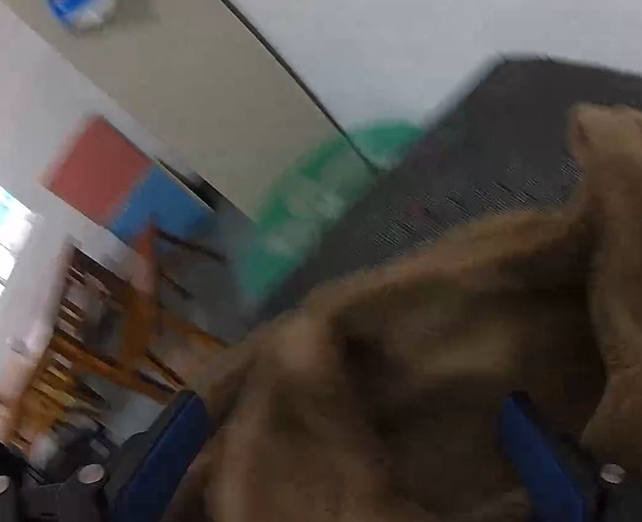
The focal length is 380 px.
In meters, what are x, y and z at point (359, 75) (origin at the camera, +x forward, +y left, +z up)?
(0.766, -0.078, 0.413)

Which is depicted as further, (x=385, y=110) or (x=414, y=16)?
(x=385, y=110)

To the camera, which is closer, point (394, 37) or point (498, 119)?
point (498, 119)

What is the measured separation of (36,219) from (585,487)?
2509mm

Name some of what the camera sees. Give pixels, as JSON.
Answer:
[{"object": "mat stand orange-brown wooden chairs", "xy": [99, 339]}]

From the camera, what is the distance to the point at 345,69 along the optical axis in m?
0.783

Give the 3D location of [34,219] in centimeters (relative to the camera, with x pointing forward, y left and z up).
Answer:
(179.4, 173.1, 27.7)

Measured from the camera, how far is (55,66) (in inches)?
57.70

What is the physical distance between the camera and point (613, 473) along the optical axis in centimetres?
4.8

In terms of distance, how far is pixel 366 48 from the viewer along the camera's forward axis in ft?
2.183

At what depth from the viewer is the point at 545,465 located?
0.062 meters

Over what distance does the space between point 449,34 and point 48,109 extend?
6.825ft

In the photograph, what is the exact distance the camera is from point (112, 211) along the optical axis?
6.223 ft

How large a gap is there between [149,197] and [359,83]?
151.5 cm

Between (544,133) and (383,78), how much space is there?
19.63 inches

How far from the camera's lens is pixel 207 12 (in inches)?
32.00

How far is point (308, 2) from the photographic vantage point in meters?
0.642
